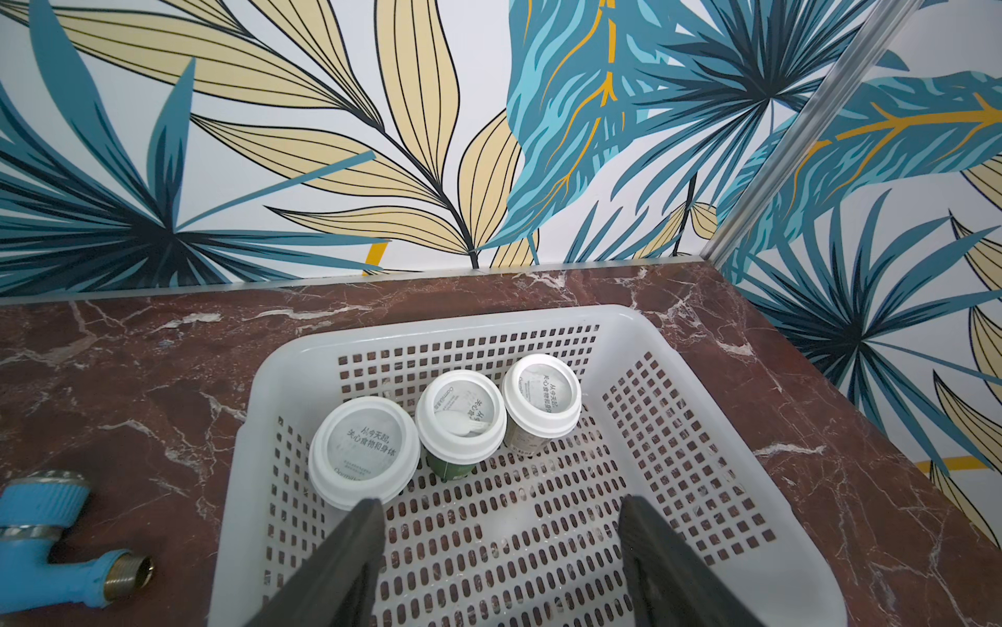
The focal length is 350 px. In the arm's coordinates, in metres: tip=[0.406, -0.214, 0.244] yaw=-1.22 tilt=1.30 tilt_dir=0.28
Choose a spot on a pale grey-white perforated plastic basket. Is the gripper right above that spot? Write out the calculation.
Pale grey-white perforated plastic basket: pixel (502, 543)
Where the gripper would land: below the image
Error right in the image ~ 0.060 m
Error up in the image ~ 0.056 m
Image right, in the arm's axes = (cos(yaw), sin(yaw)) = (cos(-1.22), sin(-1.22)) = (0.344, -0.939)
Image up, in the arm's axes = (-sin(yaw), cos(yaw)) = (0.939, 0.344)
Move = error right * image right + error up * image up = 0.060 * (0.344, -0.939) + 0.056 * (0.939, 0.344) = (0.073, -0.037) m
New position = tip + move = (0.406, -0.214) + (0.073, -0.037) = (0.479, -0.251) m
Distance to move = sqrt(0.073**2 + (-0.037)**2) = 0.082 m
Lined up (within 0.02 m)? 0.082 >= 0.02, so no
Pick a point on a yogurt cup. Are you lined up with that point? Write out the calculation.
Yogurt cup: pixel (540, 386)
Where the gripper would land: below the image
Error right in the image ~ 0.075 m
Error up in the image ~ 0.153 m
Image right, in the arm's axes = (cos(yaw), sin(yaw)) = (cos(-1.22), sin(-1.22)) = (0.344, -0.939)
Image up, in the arm's axes = (-sin(yaw), cos(yaw)) = (0.939, 0.344)
Move = error right * image right + error up * image up = 0.075 * (0.344, -0.939) + 0.153 * (0.939, 0.344) = (0.169, -0.018) m
New position = tip + move = (0.406, -0.214) + (0.169, -0.018) = (0.575, -0.232) m
Distance to move = sqrt(0.169**2 + (-0.018)**2) = 0.170 m
Lined up (within 0.02 m)? 0.170 >= 0.02, so no
